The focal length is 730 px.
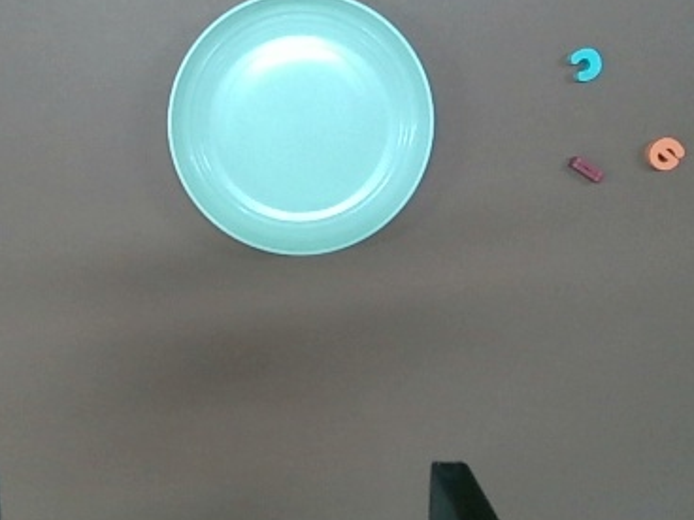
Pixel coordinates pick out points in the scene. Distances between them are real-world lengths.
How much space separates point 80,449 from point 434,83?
41.6 centimetres

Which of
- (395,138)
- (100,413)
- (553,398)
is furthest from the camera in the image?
(553,398)

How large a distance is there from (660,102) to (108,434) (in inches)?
20.38

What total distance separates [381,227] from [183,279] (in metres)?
0.163

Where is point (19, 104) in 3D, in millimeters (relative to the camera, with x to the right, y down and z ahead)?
(-252, -119, 532)

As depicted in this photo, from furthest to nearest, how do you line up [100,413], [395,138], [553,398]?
[553,398], [100,413], [395,138]

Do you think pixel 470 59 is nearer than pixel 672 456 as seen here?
Yes

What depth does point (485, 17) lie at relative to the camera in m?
0.558

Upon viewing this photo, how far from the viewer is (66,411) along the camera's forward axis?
594 mm

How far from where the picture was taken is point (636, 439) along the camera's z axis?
0.655 metres

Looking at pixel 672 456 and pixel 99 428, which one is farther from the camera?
pixel 672 456

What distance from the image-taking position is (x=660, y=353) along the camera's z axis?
0.639 m

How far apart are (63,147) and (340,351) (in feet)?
0.902

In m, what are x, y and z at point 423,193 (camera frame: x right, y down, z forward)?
(0.059, -0.054, 0.585)

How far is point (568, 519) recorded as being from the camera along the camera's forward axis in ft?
2.184

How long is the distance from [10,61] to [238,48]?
6.94 inches

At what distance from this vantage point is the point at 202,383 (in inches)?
23.66

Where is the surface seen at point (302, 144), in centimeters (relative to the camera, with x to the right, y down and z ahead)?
(-3.5, -9.0, 55.8)

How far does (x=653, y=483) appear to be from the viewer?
66.6cm

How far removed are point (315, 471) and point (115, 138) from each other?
0.322 meters

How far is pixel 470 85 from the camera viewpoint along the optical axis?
0.569 meters

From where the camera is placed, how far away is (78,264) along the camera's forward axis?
1.858ft
